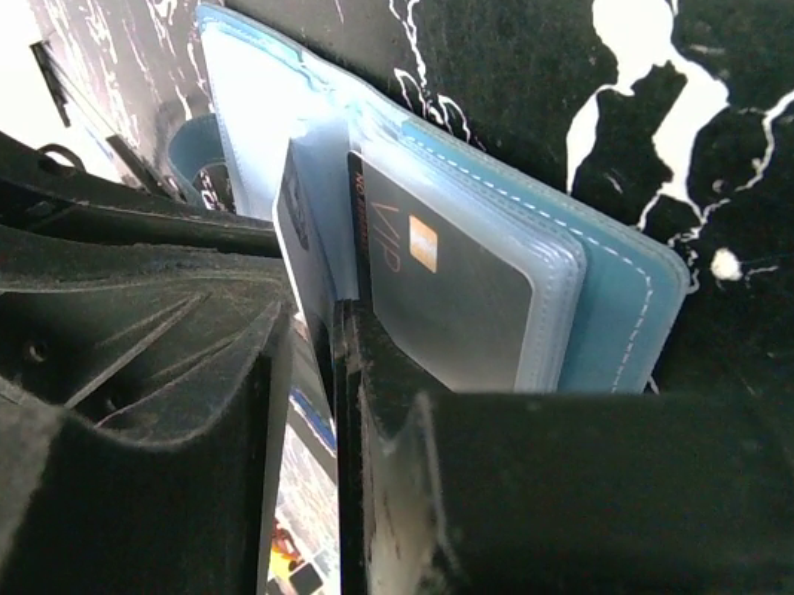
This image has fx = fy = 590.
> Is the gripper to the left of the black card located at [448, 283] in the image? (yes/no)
yes
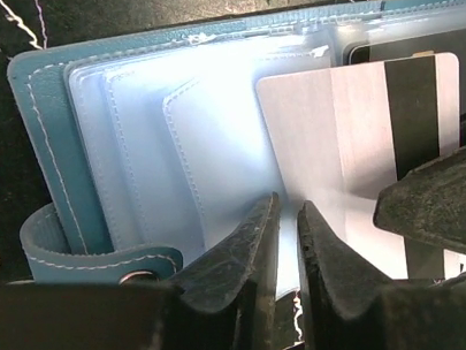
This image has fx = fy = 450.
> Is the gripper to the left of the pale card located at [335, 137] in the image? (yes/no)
yes
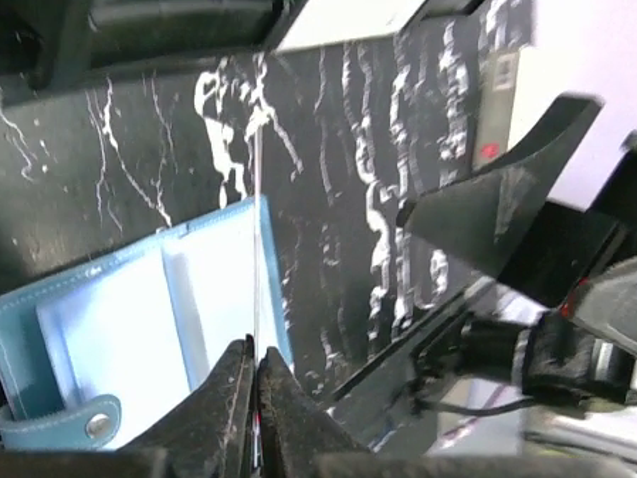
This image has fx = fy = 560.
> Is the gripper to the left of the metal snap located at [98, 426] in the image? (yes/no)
no
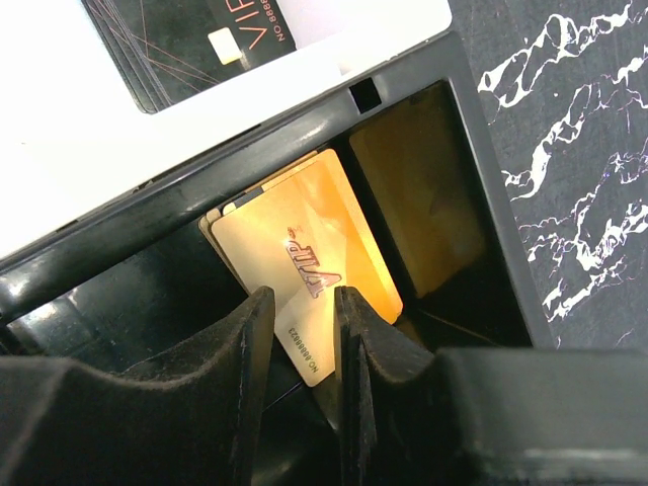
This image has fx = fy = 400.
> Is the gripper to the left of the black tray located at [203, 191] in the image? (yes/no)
no
